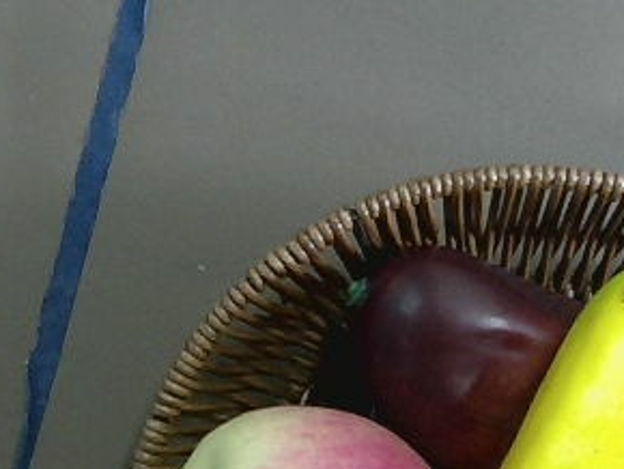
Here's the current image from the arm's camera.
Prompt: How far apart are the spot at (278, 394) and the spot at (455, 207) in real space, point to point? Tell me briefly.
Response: 84 millimetres

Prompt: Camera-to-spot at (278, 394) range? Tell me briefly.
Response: Looks like 319 millimetres.

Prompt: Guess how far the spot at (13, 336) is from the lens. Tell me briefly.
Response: Its depth is about 328 millimetres.

